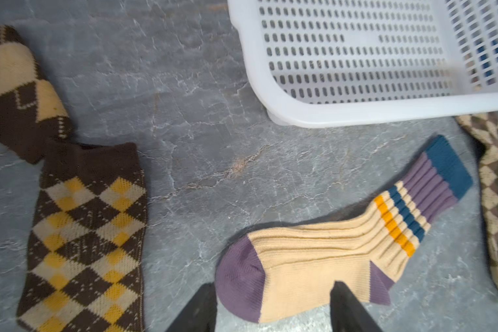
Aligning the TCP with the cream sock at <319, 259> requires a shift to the right.
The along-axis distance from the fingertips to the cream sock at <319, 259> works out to 4 in.
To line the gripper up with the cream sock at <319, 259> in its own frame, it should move 2 in right and 3 in down.
